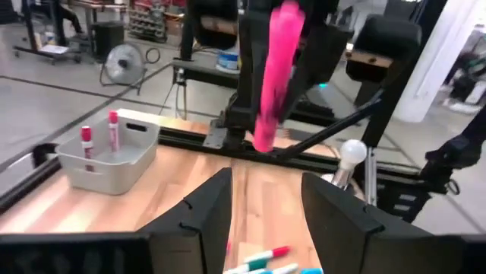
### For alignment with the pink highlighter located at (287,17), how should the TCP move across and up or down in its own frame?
Right: 0.5 inches, up: 2.8 inches.

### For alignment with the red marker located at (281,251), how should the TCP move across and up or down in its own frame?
Right: 2.1 inches, down: 11.0 inches.

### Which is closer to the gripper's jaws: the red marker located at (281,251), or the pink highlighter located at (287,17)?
The pink highlighter.

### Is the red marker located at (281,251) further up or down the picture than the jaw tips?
Down.

